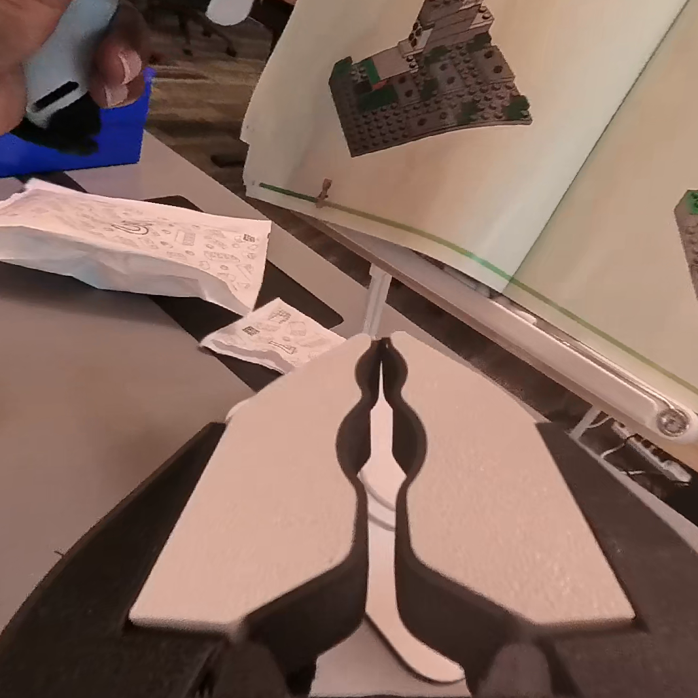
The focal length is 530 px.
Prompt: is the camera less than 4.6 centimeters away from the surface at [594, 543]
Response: no

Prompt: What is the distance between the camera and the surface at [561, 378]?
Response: 23.8 centimeters

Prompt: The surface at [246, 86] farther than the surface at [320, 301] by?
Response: 303.3 centimeters

